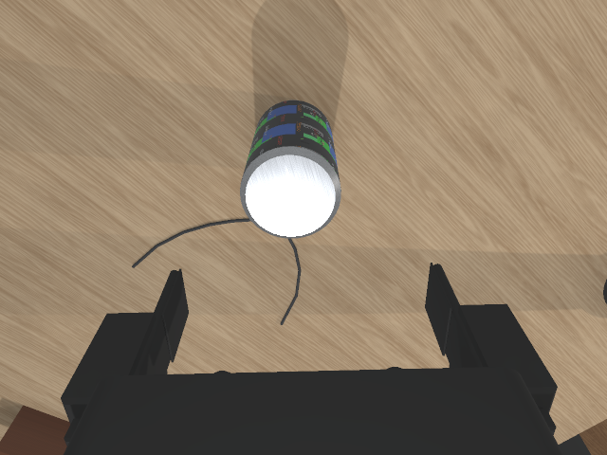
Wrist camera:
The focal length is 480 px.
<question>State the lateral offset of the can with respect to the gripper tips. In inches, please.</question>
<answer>0.3 inches left</answer>
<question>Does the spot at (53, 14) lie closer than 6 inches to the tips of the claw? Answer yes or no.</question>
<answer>No</answer>
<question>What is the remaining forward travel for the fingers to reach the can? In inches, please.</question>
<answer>5.9 inches</answer>
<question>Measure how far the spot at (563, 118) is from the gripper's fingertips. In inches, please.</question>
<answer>13.8 inches</answer>
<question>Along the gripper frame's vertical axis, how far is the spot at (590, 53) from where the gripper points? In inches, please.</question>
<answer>1.2 inches up</answer>
